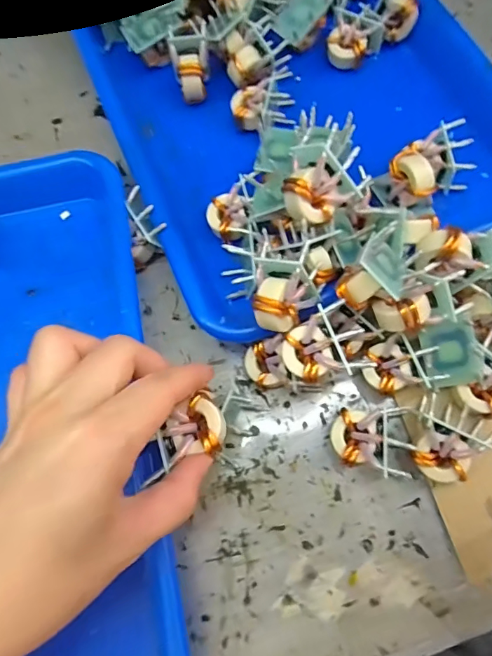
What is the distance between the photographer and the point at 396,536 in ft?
0.770

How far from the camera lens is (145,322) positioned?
0.904 feet

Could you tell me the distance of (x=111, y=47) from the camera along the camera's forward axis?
33.5 centimetres

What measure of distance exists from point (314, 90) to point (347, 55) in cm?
3.2

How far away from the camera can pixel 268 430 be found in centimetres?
25.2

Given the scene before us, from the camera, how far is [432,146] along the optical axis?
0.282 metres

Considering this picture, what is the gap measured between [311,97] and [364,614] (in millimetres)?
335

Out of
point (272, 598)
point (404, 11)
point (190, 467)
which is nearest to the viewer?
point (190, 467)

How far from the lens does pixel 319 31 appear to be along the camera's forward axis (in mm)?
325

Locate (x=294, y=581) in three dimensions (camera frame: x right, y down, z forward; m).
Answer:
(0.026, 0.134, 0.229)

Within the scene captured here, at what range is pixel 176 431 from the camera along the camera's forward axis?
0.671ft

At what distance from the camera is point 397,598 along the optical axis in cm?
22.6

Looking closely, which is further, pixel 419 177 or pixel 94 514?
pixel 419 177

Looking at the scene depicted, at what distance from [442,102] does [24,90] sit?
311 mm

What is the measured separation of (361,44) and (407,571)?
1.128 ft

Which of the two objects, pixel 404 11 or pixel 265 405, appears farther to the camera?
pixel 404 11

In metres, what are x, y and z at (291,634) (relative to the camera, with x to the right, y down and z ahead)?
(0.023, 0.157, 0.222)

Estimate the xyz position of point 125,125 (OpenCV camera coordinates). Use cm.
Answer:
(-8.0, -13.5, 28.7)

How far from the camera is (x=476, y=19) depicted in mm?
343

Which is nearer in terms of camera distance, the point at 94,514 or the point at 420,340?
the point at 94,514

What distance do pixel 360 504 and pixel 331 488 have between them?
1.8 cm

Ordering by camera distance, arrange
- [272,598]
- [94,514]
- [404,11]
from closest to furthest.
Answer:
[94,514] < [272,598] < [404,11]

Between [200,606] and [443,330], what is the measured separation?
0.195 m
